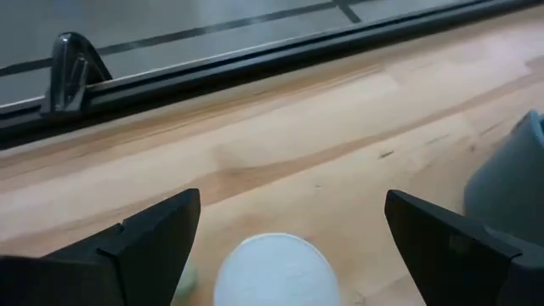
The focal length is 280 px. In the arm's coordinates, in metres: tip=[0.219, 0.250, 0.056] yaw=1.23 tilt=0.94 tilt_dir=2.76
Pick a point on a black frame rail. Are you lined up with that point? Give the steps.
Black frame rail: at (255, 59)
Spot straight below the gripper: (283, 251)
Offset right in the picture ≈ -0.023 m
Offset up in the picture ≈ 0.164 m
Picture right, in the arm's axes = (cos(yaw), sin(yaw)) = (cos(1.23), sin(1.23)) = (0.334, 0.942)
Picture up, in the arm's axes = (-sin(yaw), cos(yaw)) = (-0.942, 0.334)
Move = offset right * picture right + offset up * picture up = -0.023 * (0.334, 0.942) + 0.164 * (-0.942, 0.334) = (-0.162, 0.033) m
Target = tip + move = (0.219, 0.250) + (-0.162, 0.033) = (0.057, 0.283) m
Distance to move = sqrt((-0.162)^2 + 0.033^2) = 0.165 m
Lined up (within 0.02 m)? 0.165 >= 0.02, so no
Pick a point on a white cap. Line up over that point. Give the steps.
White cap: at (275, 273)
Spot straight below the gripper: (283, 251)
Offset right in the picture ≈ -0.009 m
Offset up in the picture ≈ -0.025 m
Picture right, in the arm's axes = (cos(yaw), sin(yaw)) = (cos(1.23), sin(1.23)) = (0.334, 0.942)
Picture up, in the arm's axes = (-sin(yaw), cos(yaw)) = (-0.942, 0.334)
Move = offset right * picture right + offset up * picture up = -0.009 * (0.334, 0.942) + (-0.025) * (-0.942, 0.334) = (0.021, -0.017) m
Target = tip + move = (0.219, 0.250) + (0.021, -0.017) = (0.240, 0.233) m
Distance to move = sqrt(0.021^2 + (-0.017)^2) = 0.027 m
Lined up before moving (within 0.02 m)? 0.027 >= 0.02, so no
